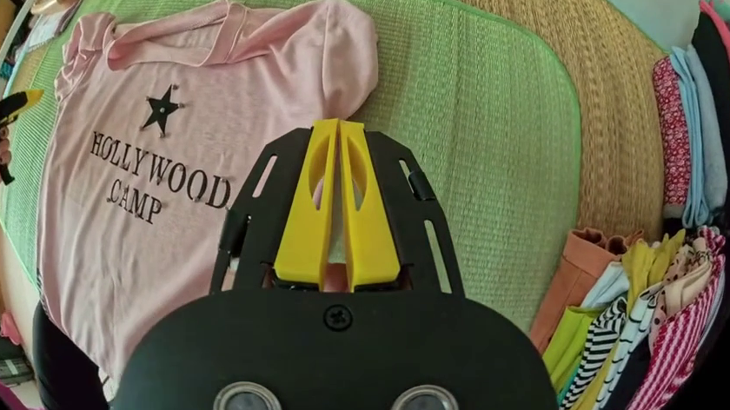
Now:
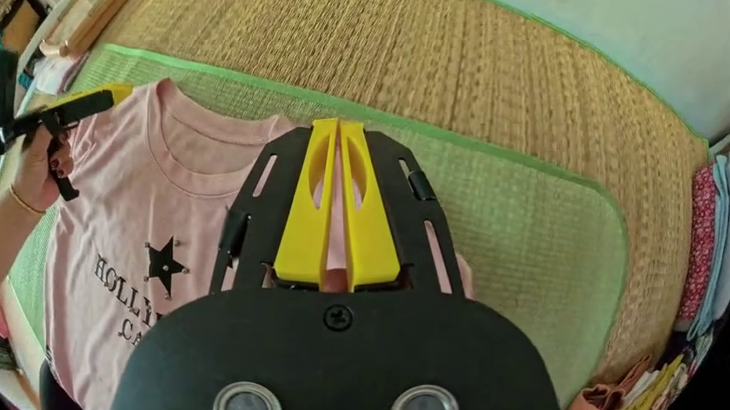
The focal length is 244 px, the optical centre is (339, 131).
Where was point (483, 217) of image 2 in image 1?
[411, 32]
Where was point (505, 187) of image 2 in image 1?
[429, 15]
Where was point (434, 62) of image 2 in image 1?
out of view
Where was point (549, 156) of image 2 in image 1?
[470, 2]
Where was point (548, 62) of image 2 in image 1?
out of view
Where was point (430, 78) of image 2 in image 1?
out of view
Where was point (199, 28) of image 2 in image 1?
out of view
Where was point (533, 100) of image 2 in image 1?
out of view
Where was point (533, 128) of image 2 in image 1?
out of view
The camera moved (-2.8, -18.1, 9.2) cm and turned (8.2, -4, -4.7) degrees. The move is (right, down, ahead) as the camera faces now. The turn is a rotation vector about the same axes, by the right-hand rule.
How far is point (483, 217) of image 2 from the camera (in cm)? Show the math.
Match in image 1: (411, 32)
Lens distortion: too large to triangulate
Depth by eye ≈ 23.7 cm
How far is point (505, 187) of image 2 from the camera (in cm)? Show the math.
Match in image 1: (429, 15)
Lens distortion: too large to triangulate
Depth by eye ≈ 24.8 cm
